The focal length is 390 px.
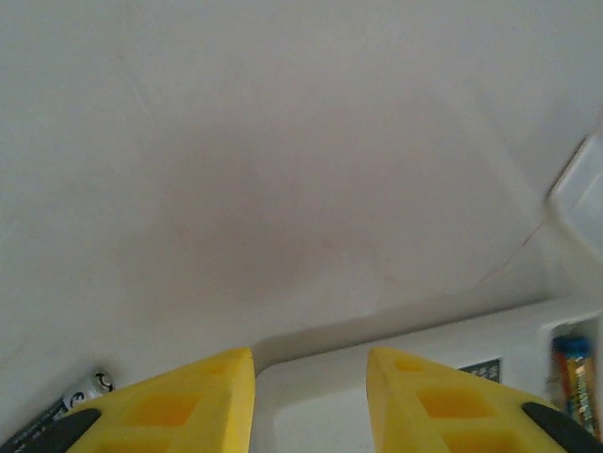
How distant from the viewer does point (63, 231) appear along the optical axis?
0.11m

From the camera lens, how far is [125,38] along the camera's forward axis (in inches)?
4.01

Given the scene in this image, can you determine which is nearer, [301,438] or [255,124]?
[255,124]

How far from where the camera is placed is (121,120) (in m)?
0.10

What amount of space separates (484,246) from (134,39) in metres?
0.13

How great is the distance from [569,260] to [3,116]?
0.639 feet

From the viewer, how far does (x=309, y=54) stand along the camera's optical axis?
0.11 metres

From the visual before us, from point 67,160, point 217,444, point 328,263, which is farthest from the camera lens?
point 328,263

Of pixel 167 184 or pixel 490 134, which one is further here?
pixel 490 134

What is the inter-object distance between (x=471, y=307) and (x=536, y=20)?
0.340 ft

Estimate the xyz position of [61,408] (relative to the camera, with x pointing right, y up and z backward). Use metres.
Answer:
(-0.068, -0.051, -0.108)

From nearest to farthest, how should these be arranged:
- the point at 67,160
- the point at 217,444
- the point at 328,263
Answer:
1. the point at 217,444
2. the point at 67,160
3. the point at 328,263

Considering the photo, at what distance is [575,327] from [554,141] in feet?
0.23

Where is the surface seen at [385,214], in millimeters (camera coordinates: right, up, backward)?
(28, 4, -129)

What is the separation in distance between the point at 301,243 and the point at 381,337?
46 millimetres

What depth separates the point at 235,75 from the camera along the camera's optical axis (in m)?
0.11

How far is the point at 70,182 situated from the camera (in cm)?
10.5

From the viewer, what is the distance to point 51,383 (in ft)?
0.37

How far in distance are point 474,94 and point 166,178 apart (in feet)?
0.34

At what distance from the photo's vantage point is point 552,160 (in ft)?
0.46

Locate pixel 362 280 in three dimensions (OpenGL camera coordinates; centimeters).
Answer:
(2.1, -1.8, -13.1)

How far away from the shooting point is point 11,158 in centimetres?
10.0
